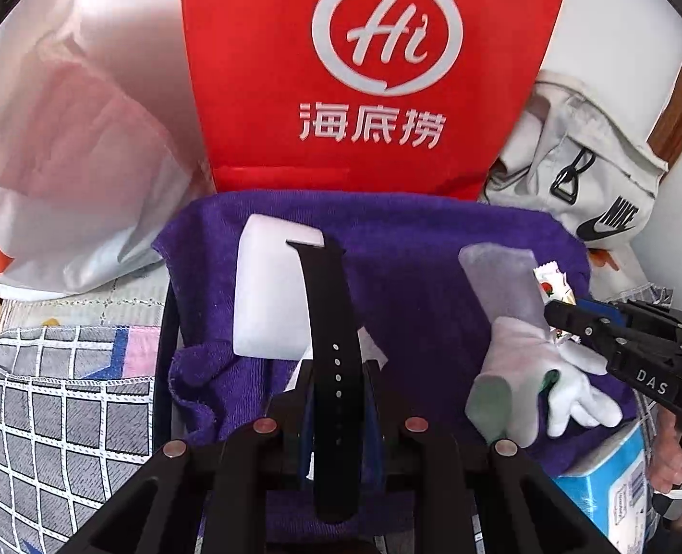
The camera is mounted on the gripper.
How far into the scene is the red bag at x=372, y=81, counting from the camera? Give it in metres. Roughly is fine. Depth: 0.15 metres.
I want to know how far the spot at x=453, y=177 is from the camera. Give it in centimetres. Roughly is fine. The depth is 21 centimetres.
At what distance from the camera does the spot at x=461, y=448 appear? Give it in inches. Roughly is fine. About 3 inches.
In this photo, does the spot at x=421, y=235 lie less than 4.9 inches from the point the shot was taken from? no
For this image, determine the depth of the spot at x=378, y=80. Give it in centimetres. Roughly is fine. That's 15 centimetres.
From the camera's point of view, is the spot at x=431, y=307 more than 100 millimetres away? yes
